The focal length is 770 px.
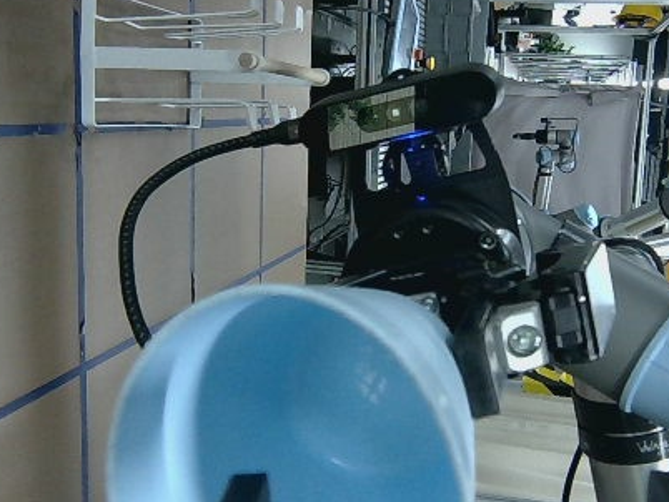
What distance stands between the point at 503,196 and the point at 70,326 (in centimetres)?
56.6

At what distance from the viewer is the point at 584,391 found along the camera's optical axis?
55.0 cm

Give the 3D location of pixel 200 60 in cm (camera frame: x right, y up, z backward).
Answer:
(-12.5, 17.9, -72.8)

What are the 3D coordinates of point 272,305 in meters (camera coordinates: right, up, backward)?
(-0.013, -0.011, -0.165)

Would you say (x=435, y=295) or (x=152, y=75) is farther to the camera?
(x=152, y=75)

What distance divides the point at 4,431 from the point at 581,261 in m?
0.606

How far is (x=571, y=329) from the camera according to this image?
21.9cm

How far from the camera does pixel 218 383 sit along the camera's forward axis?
182 mm

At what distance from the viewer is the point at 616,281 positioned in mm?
404

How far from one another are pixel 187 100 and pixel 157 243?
0.563 feet

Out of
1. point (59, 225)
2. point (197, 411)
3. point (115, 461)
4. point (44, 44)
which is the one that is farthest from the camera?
point (59, 225)

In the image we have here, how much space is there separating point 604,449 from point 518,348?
37.3cm

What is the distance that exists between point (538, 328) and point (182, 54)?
1.962 ft

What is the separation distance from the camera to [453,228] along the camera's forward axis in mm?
293

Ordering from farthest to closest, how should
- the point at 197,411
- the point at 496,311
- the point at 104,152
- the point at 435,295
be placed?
the point at 104,152, the point at 435,295, the point at 496,311, the point at 197,411

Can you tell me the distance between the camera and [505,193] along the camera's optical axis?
0.327 metres

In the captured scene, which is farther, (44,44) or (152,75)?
(152,75)

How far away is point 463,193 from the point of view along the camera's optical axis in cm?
32.1

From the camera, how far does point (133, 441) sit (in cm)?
15.9

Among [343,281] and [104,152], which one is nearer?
[343,281]

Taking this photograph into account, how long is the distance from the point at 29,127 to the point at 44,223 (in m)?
0.089

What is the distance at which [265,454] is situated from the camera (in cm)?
19.3

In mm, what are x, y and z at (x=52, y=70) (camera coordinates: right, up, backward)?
(-252, 163, -710)
